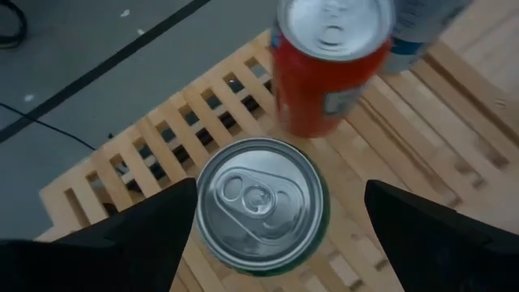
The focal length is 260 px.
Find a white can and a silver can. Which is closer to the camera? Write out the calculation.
White can: pixel (426, 16), depth ~ 17.1 cm
Silver can: pixel (263, 209), depth ~ 10.8 cm
Comparison: 10.8 < 17.1
Answer: silver can
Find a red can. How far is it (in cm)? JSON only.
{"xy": [330, 45], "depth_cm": 12.3}
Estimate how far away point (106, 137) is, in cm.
133.6
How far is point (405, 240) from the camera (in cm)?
8.3
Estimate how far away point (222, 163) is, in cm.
11.8
